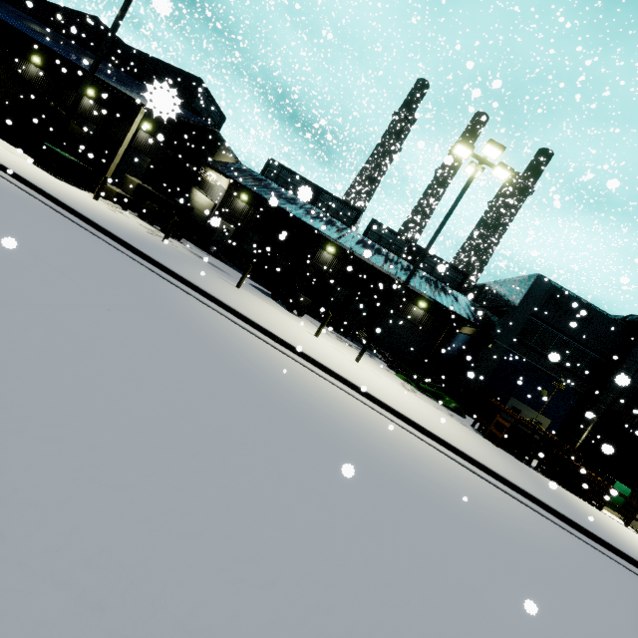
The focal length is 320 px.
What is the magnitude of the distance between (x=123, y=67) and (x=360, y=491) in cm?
3218

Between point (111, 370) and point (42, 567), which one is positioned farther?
point (111, 370)

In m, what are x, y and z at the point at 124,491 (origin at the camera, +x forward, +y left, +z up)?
(2.33, 1.42, -1.26)

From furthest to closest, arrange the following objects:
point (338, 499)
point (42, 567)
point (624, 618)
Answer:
point (624, 618)
point (338, 499)
point (42, 567)

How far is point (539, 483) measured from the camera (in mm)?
11289

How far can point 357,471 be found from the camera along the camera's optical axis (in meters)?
4.77

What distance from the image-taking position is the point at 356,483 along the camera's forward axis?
439cm

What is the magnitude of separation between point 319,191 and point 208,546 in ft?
107

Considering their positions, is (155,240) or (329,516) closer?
(329,516)

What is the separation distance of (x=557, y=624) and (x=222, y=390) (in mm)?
5251

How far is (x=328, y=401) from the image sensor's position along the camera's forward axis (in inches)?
282

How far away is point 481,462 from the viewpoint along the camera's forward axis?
8969mm

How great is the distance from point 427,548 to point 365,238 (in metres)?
26.2

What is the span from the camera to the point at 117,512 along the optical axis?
85.0 inches

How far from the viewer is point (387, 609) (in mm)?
2691

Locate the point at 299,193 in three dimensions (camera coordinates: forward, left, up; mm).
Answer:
(2168, 132, 850)

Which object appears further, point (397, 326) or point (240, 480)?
point (397, 326)

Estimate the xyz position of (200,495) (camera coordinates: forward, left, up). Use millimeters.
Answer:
(2693, 997, -1494)

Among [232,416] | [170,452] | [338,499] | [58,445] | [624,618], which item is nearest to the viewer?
[58,445]

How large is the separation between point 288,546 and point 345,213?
31.6 meters

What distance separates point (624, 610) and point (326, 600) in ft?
22.7

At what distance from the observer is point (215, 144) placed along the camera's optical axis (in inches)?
952

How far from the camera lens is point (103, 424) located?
2.81 m
